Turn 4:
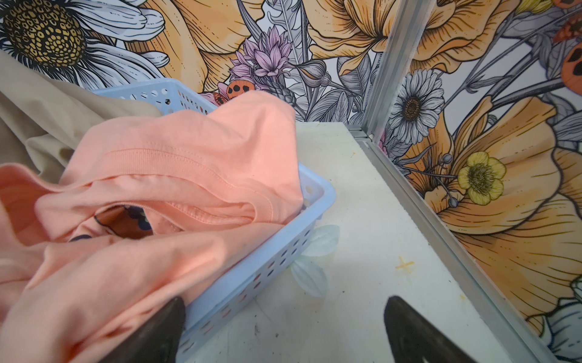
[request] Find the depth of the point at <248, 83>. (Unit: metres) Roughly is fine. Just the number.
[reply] 0.39
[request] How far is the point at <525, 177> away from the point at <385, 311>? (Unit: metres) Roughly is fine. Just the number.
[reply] 0.27
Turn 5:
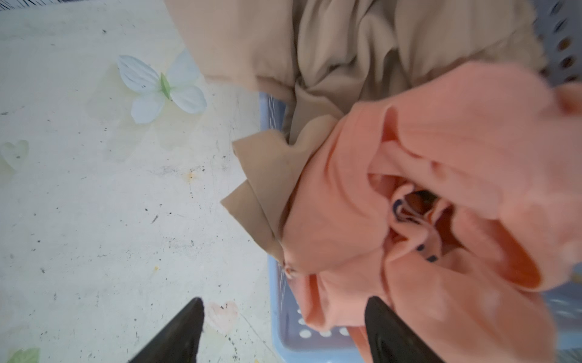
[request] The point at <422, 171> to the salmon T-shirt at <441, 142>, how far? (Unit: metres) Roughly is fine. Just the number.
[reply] 0.02
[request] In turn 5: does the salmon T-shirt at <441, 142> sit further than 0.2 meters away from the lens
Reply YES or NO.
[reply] NO
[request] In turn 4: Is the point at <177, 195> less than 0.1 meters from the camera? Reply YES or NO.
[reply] NO
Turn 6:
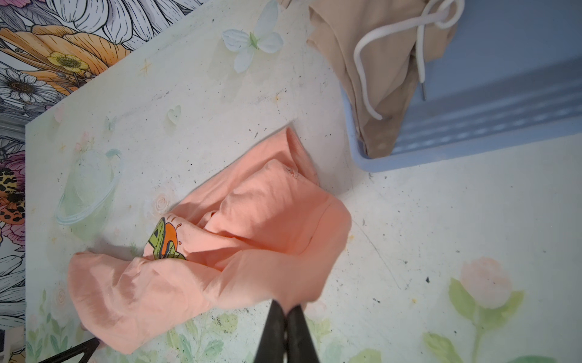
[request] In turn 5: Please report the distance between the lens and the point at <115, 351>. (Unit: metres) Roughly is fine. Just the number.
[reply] 0.22
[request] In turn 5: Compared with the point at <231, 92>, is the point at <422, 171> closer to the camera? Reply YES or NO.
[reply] YES
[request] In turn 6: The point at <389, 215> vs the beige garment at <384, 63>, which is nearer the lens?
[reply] beige garment at <384, 63>
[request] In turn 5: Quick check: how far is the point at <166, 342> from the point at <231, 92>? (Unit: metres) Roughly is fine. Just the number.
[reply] 0.23
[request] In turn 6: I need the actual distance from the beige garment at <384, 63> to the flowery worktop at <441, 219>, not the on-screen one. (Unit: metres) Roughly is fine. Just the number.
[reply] 0.16
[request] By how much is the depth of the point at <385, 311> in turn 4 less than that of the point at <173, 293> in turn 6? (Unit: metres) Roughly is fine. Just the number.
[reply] 0.23
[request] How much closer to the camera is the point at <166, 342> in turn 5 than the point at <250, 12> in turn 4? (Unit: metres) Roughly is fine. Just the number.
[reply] 0.26
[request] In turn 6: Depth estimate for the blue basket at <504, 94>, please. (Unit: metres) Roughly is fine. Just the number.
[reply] 0.21
